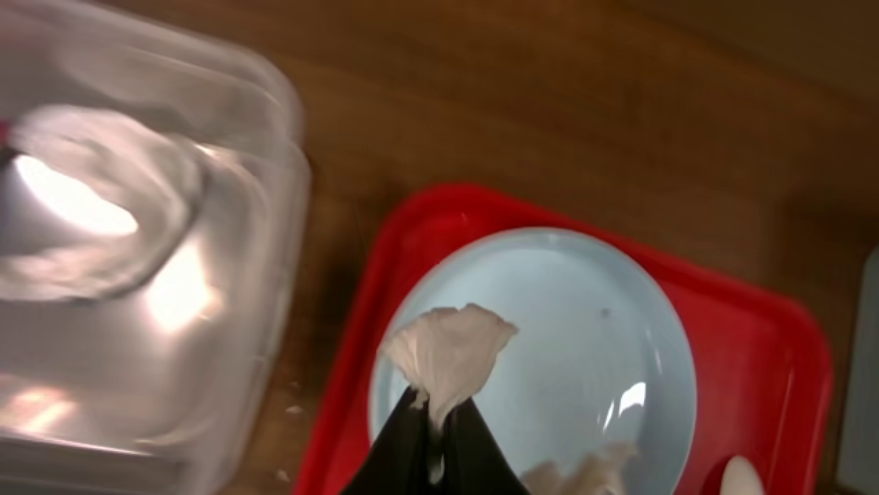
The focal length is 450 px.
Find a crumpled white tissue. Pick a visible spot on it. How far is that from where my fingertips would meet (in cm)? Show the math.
Where the fingertips would meet: pixel (435, 407), depth ~ 9.5 cm
Crumpled white tissue: pixel (447, 349), depth ~ 9.9 cm
Forward = object depth - fingertip depth = 9.9 - 9.5 = 0.4 cm
Right of the fingertips ~ 0.2 cm
Down from the fingertips ~ -1.1 cm
Distance = sqrt(forward**2 + right**2 + down**2) = sqrt(0.4**2 + 0.2**2 + (-1.1)**2) = 1.2 cm
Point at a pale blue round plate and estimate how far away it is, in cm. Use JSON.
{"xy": [577, 359], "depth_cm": 26.4}
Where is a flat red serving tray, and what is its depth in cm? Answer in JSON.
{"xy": [769, 343], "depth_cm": 29.1}
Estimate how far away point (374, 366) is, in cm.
24.4
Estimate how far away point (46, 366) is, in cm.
21.4
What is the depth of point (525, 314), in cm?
25.9
